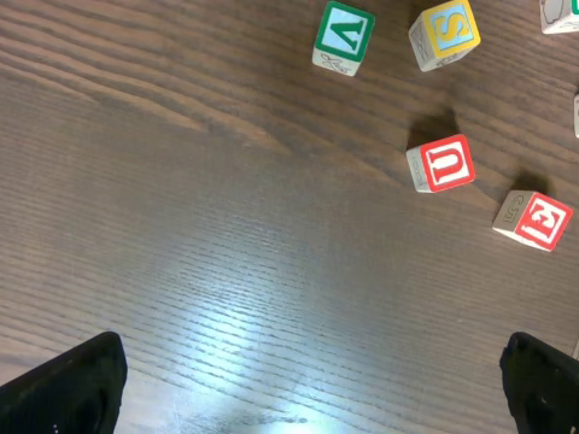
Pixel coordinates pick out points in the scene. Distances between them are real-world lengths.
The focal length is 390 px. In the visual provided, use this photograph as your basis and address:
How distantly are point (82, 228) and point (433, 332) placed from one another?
0.840ft

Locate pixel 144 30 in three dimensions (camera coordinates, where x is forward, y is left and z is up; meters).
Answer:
(0.264, 0.096, 0.124)

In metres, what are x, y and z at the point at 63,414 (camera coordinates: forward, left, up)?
(0.080, 0.045, -0.039)

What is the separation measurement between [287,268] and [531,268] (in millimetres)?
175

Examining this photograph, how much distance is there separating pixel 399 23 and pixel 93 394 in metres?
0.268

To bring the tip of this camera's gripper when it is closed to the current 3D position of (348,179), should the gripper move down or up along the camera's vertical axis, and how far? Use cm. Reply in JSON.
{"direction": "up", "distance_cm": 6.0}

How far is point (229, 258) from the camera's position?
10.81 inches

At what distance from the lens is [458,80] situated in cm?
26.1

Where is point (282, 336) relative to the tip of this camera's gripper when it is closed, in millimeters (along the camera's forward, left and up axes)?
(183, 9, -51)

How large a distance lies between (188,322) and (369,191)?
156mm

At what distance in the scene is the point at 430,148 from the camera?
235 millimetres

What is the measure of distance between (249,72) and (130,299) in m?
0.176

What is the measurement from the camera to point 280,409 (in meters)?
0.282

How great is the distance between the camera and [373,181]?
0.880 ft

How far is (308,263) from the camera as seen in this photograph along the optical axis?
0.274 meters

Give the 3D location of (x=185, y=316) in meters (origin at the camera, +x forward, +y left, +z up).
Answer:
(0.278, 0.073, -0.070)

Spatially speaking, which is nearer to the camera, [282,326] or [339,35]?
[339,35]

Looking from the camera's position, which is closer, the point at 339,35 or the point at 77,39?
the point at 339,35

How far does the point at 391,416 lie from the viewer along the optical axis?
0.281m

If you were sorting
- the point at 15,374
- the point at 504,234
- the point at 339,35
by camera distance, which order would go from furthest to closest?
the point at 15,374, the point at 504,234, the point at 339,35

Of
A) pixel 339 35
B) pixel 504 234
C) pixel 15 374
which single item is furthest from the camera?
pixel 15 374

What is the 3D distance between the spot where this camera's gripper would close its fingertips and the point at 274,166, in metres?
0.187

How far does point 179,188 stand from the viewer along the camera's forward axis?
0.890ft

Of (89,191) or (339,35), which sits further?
(89,191)

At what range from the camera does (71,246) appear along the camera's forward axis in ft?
0.906

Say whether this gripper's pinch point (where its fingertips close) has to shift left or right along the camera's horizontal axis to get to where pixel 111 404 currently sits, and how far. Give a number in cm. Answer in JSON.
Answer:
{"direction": "left", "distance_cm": 4.7}

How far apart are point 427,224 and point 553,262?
96mm
